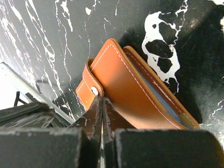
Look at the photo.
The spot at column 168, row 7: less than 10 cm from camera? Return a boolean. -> True
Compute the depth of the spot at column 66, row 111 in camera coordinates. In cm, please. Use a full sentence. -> The depth of the spot at column 66, row 111 is 30.3 cm.
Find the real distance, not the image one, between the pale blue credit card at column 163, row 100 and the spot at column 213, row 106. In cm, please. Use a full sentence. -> The real-world distance between the pale blue credit card at column 163, row 100 and the spot at column 213, row 106 is approximately 2.7 cm.
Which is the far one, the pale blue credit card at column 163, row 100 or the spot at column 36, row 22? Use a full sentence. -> Depth comparison of the pale blue credit card at column 163, row 100 and the spot at column 36, row 22: the farther is the spot at column 36, row 22.
